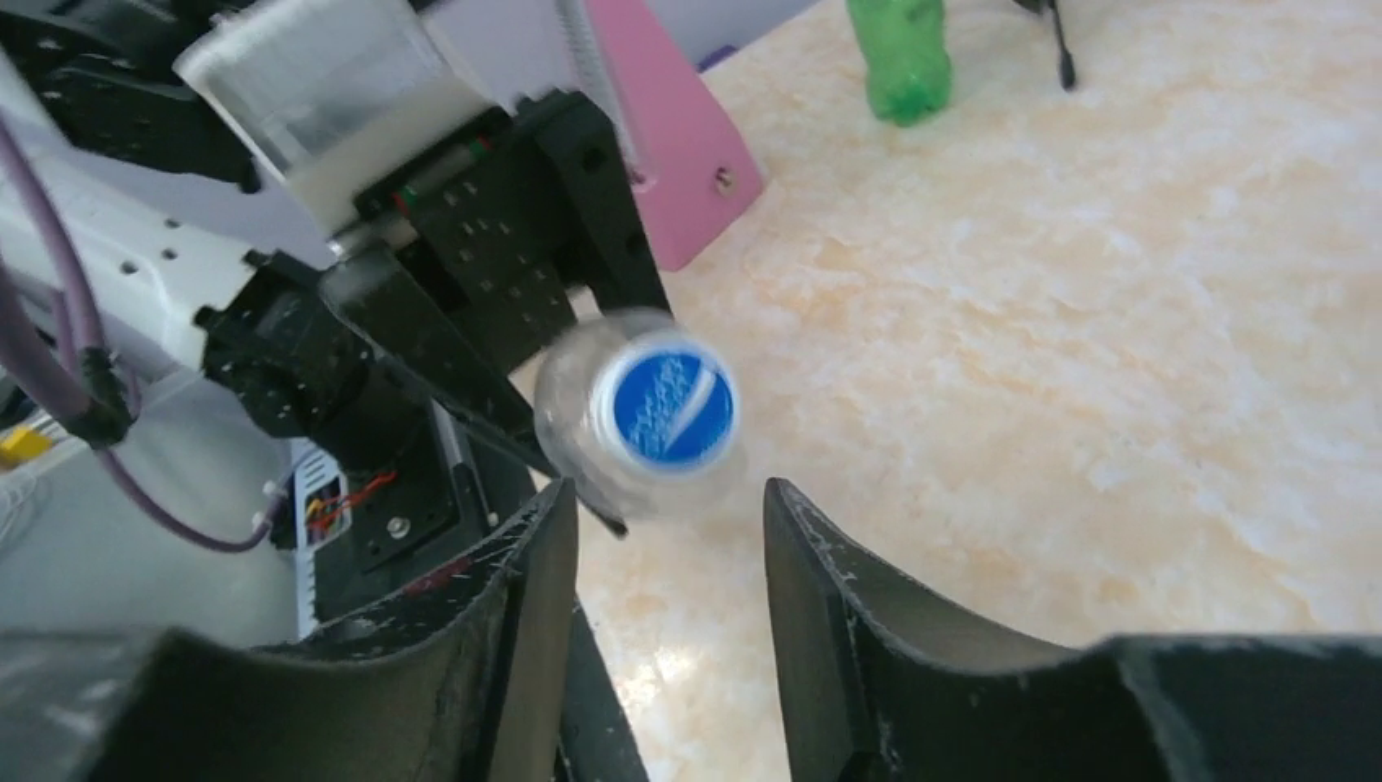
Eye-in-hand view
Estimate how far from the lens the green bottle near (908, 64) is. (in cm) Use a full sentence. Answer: The range from the camera to the green bottle near (908, 64) is 48.7cm.
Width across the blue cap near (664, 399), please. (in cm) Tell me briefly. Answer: The true width of the blue cap near (664, 399) is 2.9cm.
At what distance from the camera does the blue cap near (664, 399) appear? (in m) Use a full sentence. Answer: Looking through the camera, the blue cap near (664, 399) is about 0.141m away.
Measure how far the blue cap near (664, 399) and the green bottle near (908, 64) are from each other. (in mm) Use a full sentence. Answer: The vector from the blue cap near (664, 399) to the green bottle near (908, 64) has a length of 444mm.
